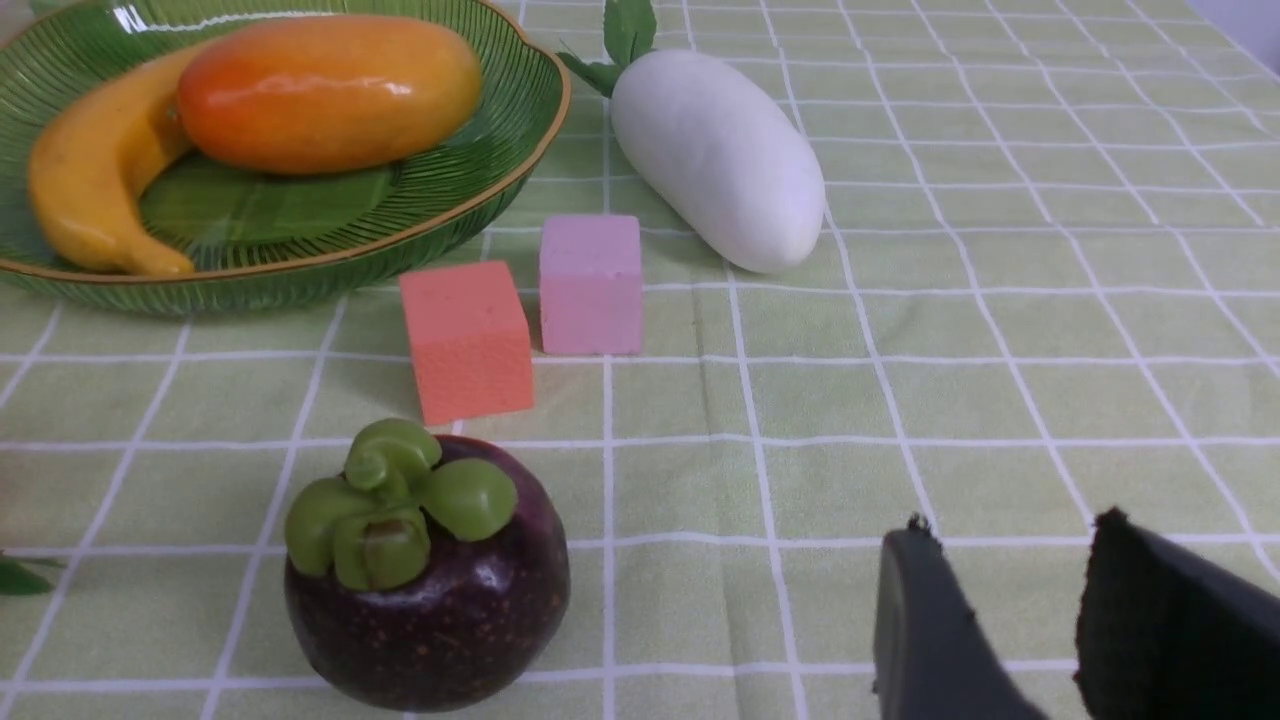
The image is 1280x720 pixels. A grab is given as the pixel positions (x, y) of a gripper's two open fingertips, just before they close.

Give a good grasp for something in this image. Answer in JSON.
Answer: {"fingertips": [[343, 415], [602, 370]]}

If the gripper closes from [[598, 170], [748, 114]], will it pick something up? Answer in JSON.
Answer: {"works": true}

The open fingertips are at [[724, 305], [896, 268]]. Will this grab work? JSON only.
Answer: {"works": false, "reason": "misses"}

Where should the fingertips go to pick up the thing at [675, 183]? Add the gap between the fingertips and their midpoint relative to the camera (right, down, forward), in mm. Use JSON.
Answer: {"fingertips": [[633, 182], [832, 195]], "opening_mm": 77, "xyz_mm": [28, -73, 351]}

